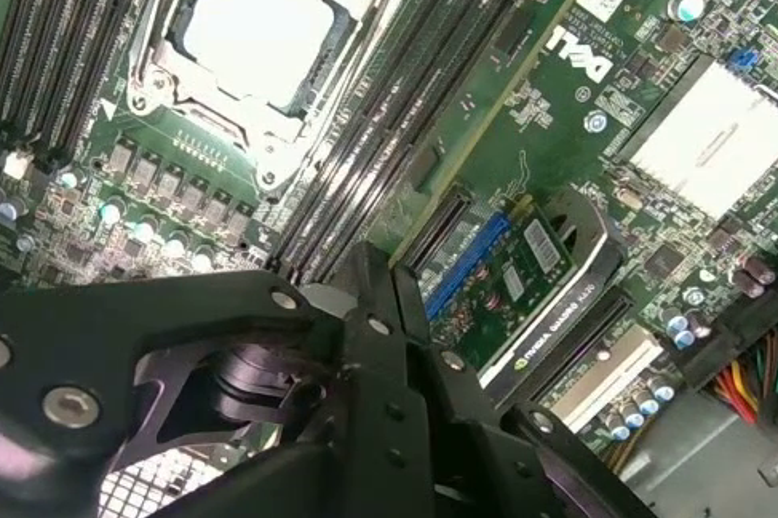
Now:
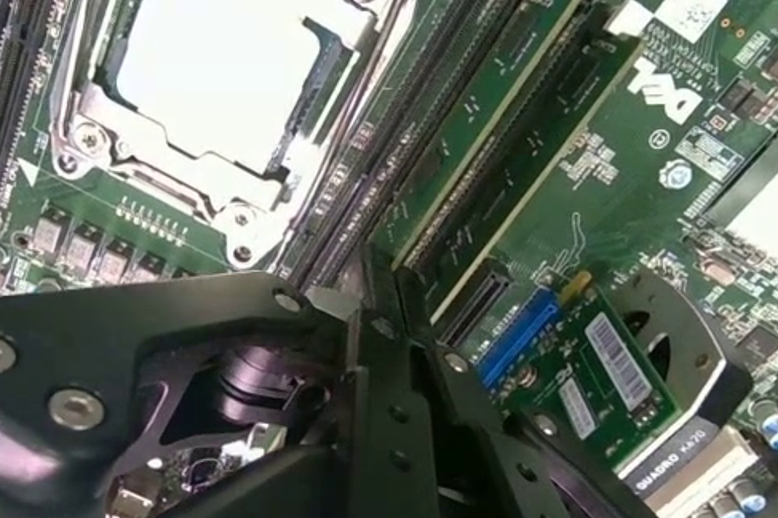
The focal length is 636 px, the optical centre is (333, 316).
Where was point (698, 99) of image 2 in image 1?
[610, 65]
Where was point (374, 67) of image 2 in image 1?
[373, 35]
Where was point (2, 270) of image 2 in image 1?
[80, 188]
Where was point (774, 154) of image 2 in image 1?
[664, 106]
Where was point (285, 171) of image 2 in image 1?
[304, 112]
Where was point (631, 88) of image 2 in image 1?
[561, 55]
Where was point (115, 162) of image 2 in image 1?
[177, 101]
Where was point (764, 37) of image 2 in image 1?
[655, 19]
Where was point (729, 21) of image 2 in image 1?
[629, 7]
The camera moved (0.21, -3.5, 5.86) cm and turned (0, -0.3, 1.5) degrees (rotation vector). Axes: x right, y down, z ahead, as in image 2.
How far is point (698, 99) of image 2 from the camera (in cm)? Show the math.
In image 1: (610, 65)
Lens distortion: small
Without the rotation = (610, 65) rotated by (0, 0.3, -1.5) degrees = (607, 57)
Disparity in x = 607 - 698 = -91 px
Pixels from centre = 607 - 333 = 274 px
Depth = (focal length * move right - pixels from centre * move ahead) / disparity = (636 * 0.21 - 274 * 5.86) / (-91) = (133.56 - 1605.64) / (-91) = -1472.08 / (-91) = 16.2 cm
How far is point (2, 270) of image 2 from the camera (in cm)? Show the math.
In image 1: (80, 188)
Lens distortion: small
Without the rotation = (80, 188) rotated by (0, 0.3, -1.5) degrees = (81, 195)
Disparity in x = 81 - 2 = 79 px
Pixels from centre = 81 - 333 = -252 px
Depth = (focal length * move right - pixels from centre * move ahead) / disparity = (636 * 0.21 - (-252) * 5.86) / 79 = (133.56 - (-1476.72)) / 79 = 1610.28 / 79 = 20.4 cm
